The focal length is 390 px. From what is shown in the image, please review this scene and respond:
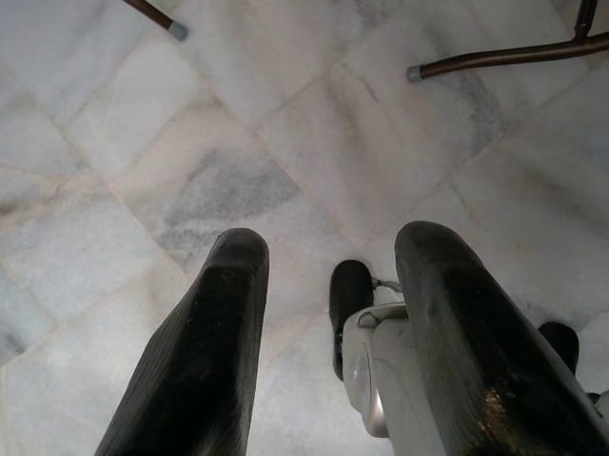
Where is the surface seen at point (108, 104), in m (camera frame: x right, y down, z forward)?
(-0.364, -0.224, 0.694)

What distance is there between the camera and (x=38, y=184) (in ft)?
2.28

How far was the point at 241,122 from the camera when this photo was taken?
676 millimetres

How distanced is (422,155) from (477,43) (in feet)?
0.72

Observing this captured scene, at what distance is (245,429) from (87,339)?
728 mm

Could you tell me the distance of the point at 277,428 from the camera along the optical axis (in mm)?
643

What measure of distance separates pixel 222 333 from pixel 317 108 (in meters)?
0.65

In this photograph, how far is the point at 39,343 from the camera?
67.9 centimetres

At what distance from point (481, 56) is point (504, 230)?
0.28 m

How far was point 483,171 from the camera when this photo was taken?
0.65m

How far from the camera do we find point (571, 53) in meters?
0.52

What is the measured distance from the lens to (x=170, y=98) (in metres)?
0.69

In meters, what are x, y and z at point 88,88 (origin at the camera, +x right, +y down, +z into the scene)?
(-0.405, -0.255, 0.698)

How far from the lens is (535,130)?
647 millimetres

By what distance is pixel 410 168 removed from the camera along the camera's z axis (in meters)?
0.66

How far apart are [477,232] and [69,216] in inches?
27.97

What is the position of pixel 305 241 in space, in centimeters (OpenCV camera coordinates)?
(-0.7, 2.3, 65.8)

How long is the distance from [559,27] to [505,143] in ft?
0.73
